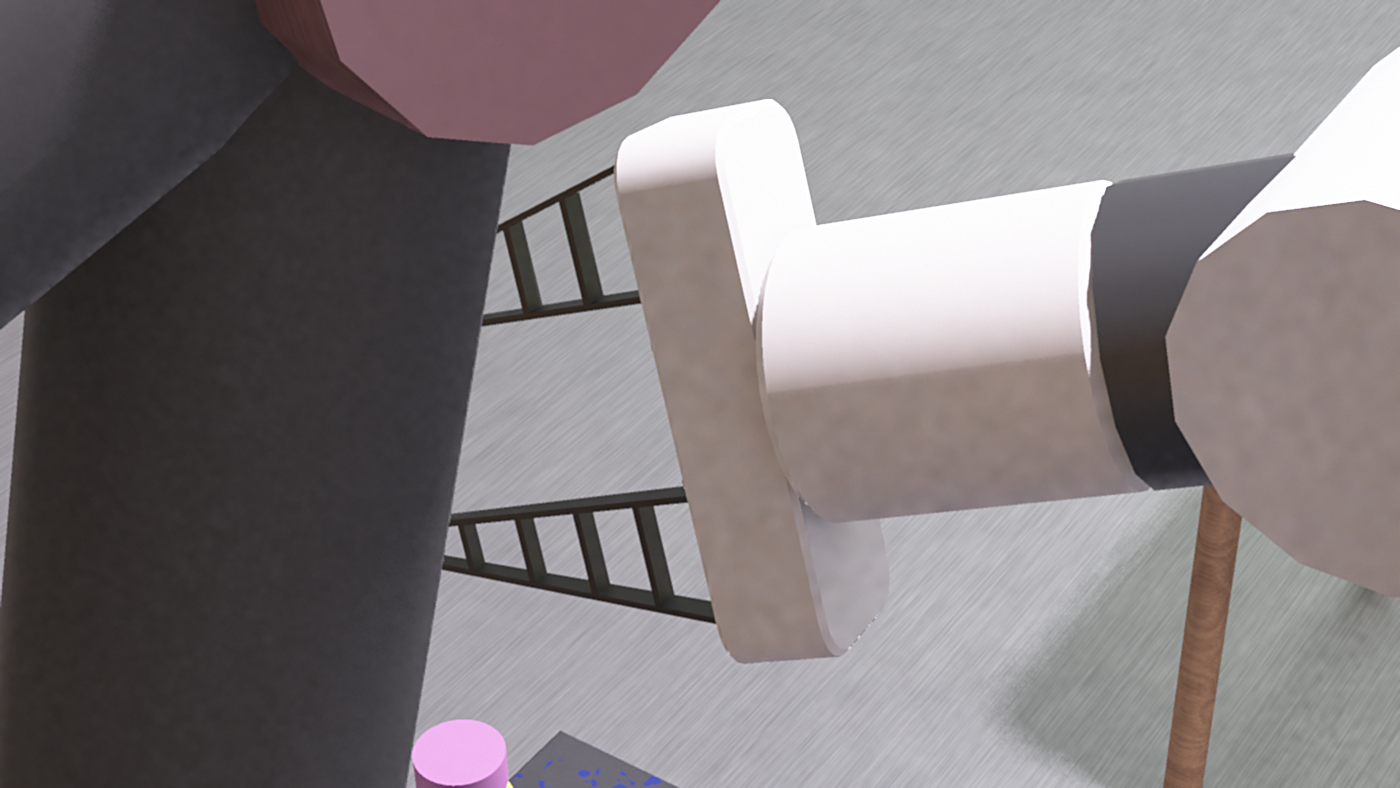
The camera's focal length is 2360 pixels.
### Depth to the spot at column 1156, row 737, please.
1.82 meters

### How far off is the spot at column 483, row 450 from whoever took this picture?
2.14 meters

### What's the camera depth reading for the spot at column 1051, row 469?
0.52 meters

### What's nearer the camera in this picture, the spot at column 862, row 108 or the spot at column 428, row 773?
the spot at column 428, row 773

